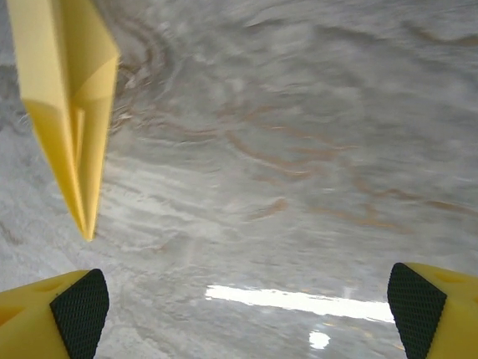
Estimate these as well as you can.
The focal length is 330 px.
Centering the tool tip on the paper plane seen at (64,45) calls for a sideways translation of 12.9 centimeters to the left.
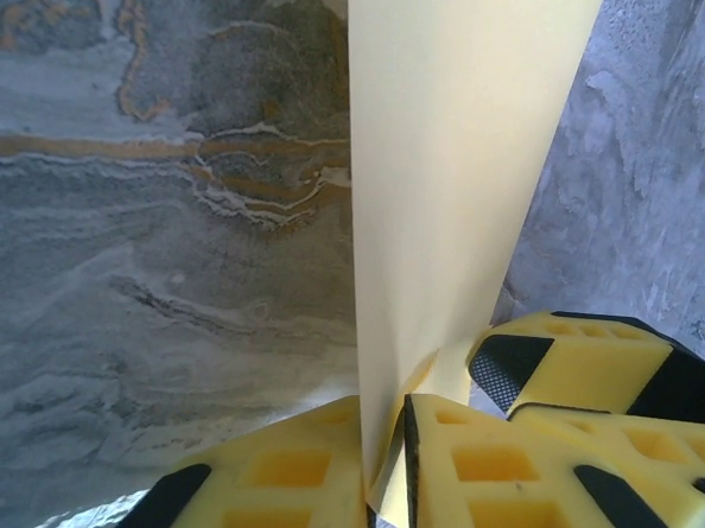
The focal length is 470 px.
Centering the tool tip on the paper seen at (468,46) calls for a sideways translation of 1.5 centimeters to the right.
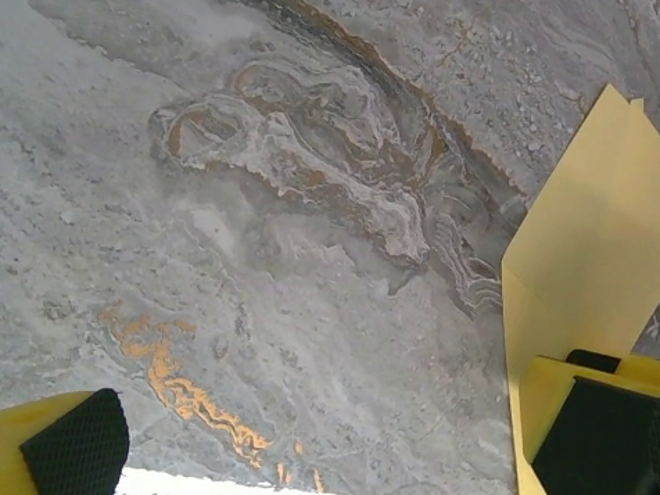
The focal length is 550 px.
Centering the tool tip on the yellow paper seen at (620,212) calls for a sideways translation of 11.0 centimeters to the right.
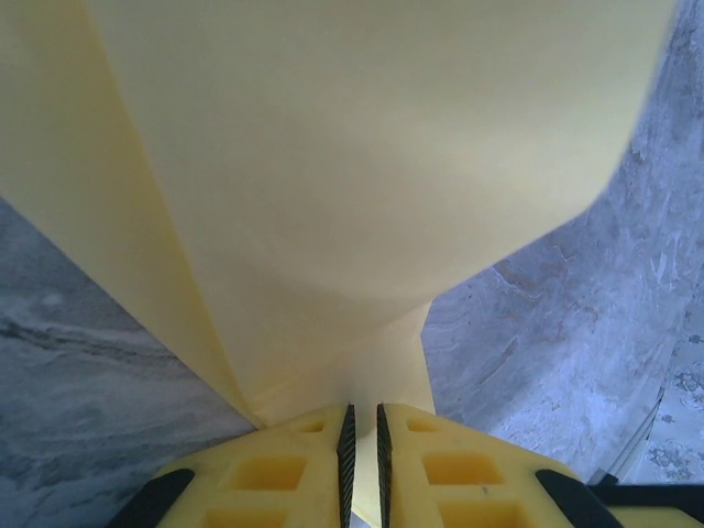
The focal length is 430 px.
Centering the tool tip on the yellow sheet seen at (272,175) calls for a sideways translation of 1.4 centimeters to the left.
